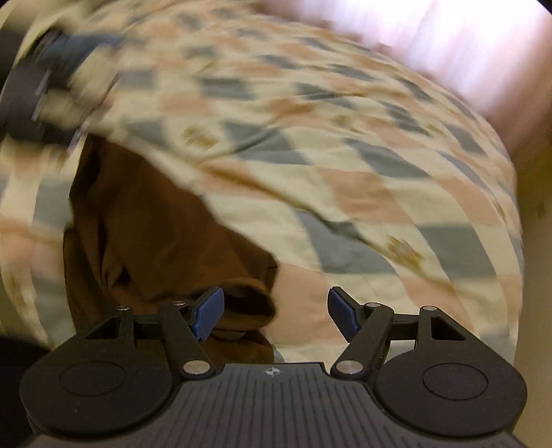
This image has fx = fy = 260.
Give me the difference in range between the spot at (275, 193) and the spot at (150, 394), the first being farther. 41.0 cm
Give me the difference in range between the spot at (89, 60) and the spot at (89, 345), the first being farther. 37.2 cm
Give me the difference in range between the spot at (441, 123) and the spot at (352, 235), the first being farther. 26.8 cm
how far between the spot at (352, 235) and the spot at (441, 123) 66.3 cm
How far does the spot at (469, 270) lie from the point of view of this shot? 41.6 cm
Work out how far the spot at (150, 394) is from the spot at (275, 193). 42.5 cm
